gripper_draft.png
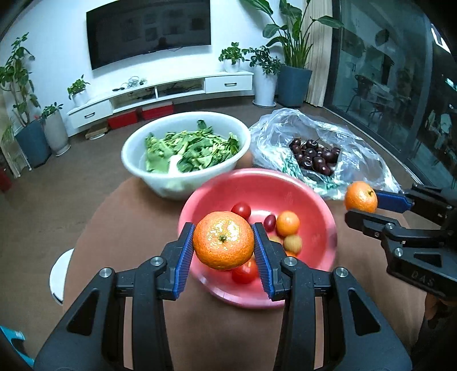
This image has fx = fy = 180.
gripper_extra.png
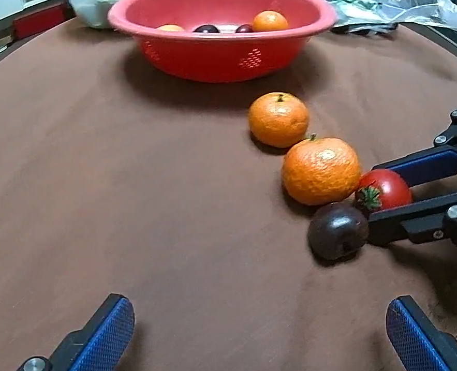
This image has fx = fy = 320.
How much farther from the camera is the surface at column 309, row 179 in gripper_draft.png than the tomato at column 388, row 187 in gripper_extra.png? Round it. 11 cm.
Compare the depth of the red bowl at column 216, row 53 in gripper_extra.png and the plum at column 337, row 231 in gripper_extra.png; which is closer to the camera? The plum.
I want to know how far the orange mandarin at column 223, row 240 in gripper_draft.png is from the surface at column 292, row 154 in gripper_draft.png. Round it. 23 cm.
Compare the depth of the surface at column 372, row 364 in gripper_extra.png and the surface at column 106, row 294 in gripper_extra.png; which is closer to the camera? The surface at column 372, row 364 in gripper_extra.png.
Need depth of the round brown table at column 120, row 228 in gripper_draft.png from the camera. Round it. 26 cm.
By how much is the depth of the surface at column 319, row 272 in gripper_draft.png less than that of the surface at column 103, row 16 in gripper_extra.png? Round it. 25 cm.
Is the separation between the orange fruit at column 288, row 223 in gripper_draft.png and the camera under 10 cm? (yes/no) No.
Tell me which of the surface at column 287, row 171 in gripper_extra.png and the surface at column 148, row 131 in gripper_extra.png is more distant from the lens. The surface at column 148, row 131 in gripper_extra.png.
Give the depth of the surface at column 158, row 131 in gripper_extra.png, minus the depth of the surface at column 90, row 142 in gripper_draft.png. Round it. -127 cm.
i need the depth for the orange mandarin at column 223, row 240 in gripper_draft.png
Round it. 10 cm.
